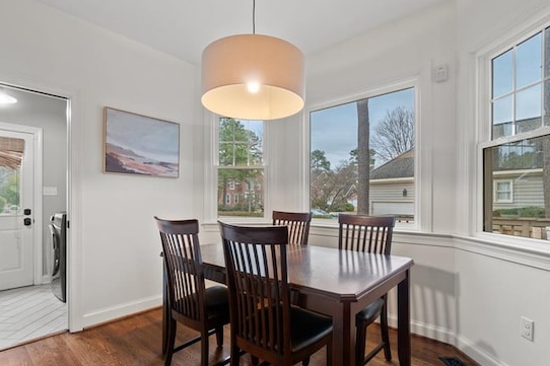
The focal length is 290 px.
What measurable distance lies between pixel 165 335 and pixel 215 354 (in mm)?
402

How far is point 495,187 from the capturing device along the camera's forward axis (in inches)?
83.5

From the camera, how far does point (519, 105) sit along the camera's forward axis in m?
1.99

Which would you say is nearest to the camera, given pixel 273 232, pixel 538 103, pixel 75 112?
pixel 273 232

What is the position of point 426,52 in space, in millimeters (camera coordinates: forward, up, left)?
(2564, 1099, -1275)

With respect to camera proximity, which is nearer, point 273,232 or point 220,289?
point 273,232

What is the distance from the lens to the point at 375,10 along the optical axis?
258 cm

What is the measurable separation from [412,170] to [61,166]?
14.3ft

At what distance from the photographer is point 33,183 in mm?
3660

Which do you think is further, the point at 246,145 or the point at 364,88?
the point at 246,145

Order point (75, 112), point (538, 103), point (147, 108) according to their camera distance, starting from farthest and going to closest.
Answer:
point (147, 108), point (75, 112), point (538, 103)

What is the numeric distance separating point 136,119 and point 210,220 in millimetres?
1361

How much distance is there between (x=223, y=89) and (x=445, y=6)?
1949 millimetres

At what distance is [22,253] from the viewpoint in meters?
3.54

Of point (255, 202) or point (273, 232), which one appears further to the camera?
point (255, 202)

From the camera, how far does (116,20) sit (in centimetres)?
263

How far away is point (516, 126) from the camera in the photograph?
6.54 feet

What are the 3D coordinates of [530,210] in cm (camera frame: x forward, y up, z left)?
(185, -17, -157)

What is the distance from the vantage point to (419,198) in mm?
2568

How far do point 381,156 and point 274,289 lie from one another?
200cm

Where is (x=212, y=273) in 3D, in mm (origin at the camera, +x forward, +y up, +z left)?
(1735, -552, 382)

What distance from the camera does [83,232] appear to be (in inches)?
99.1

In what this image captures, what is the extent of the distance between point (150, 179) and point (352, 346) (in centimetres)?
257
